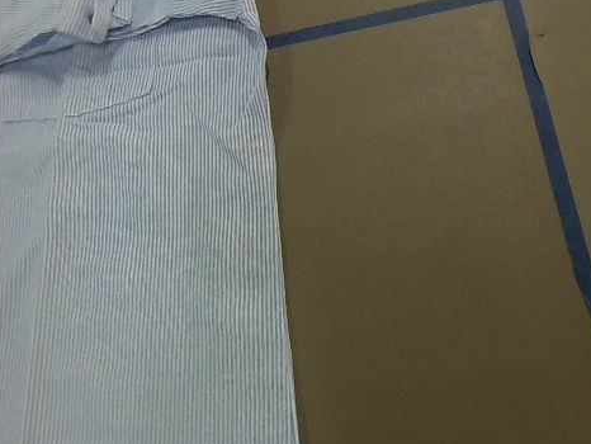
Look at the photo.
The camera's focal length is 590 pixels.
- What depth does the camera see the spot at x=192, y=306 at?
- It's 34.2 cm away.
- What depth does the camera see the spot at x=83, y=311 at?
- It's 35.9 cm away.
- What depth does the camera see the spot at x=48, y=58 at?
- It's 43.6 cm away.
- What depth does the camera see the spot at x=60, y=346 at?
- It's 35.4 cm away.
